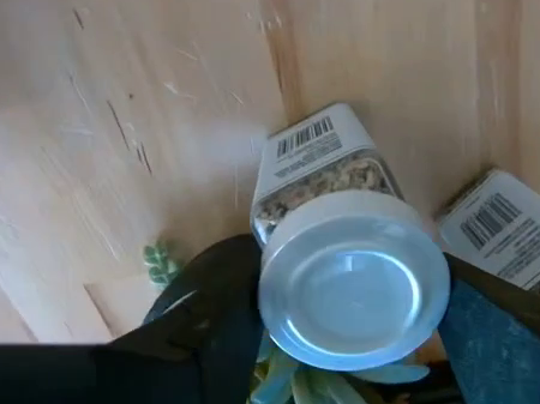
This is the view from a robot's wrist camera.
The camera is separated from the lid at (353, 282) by three inches.
